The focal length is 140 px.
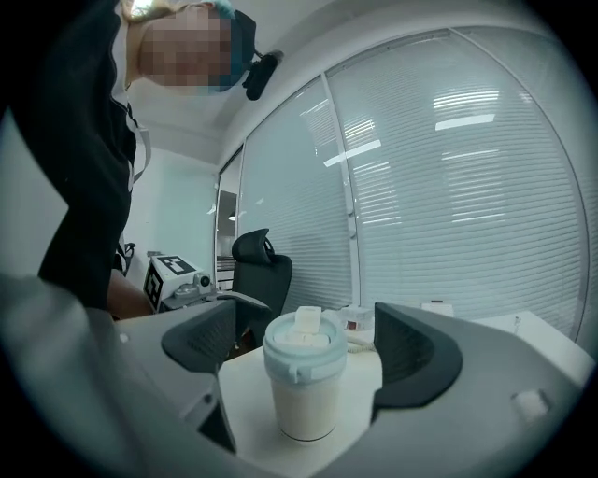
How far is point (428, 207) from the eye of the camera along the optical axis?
0.400 meters

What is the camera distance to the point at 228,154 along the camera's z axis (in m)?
1.693

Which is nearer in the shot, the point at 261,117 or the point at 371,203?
the point at 371,203

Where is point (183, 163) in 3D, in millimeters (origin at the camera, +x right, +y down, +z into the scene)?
(-1726, -1106, 1557)

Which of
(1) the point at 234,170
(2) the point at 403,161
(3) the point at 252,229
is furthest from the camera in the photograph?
(1) the point at 234,170

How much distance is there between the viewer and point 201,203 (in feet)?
5.796

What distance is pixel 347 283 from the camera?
0.586 metres

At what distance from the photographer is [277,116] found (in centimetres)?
102.0

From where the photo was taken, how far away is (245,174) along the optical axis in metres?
1.279

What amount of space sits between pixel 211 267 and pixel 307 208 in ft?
5.930

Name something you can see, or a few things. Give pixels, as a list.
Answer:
- bottle [305,401]

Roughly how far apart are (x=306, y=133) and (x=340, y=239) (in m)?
0.720

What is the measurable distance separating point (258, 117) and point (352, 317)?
1.920 m

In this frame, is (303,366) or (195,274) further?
(195,274)

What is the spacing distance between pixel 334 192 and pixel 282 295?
510 mm

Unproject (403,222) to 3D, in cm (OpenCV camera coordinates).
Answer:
(37.3, -6.4, 45.9)

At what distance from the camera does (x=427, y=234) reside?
401 mm

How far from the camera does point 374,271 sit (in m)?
0.517
